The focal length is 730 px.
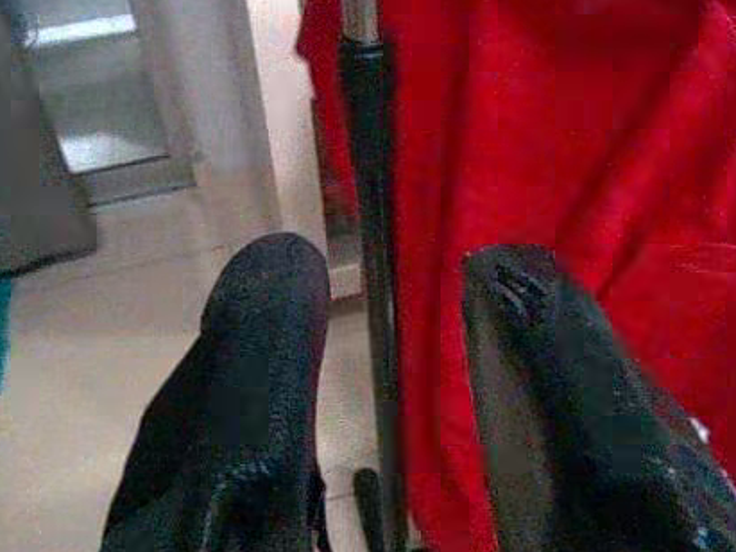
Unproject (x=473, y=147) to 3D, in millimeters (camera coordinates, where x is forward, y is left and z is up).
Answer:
(416, -60, 73)

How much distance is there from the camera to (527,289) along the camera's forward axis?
0.082 m

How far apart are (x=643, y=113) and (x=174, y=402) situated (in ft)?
1.135

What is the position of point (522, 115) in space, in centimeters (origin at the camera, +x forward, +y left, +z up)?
(39.8, -8.4, 8.8)

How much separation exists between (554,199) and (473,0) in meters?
0.122

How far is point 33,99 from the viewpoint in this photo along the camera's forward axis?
3.375 ft

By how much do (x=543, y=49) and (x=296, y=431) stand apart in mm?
343

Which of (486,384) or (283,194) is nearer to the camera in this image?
(486,384)

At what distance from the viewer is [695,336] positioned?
0.412 metres

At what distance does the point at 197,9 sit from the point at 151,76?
151 mm

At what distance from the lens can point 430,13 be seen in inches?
15.54

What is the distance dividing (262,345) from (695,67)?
322mm

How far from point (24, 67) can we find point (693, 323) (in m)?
0.950

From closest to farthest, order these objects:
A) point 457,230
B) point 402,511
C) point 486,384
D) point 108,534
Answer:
point 108,534 < point 486,384 < point 457,230 < point 402,511

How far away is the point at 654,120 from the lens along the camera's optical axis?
360 mm

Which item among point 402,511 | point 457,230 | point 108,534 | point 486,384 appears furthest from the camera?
point 402,511

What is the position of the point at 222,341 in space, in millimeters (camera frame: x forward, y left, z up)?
(77, 15, -7)

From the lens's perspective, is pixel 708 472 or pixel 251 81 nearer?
pixel 708 472

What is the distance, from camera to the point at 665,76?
35.1 centimetres

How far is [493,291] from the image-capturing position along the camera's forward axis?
8.3cm

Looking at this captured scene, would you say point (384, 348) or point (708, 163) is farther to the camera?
point (384, 348)

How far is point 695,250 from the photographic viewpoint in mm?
382

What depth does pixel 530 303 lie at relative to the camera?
8.0 centimetres
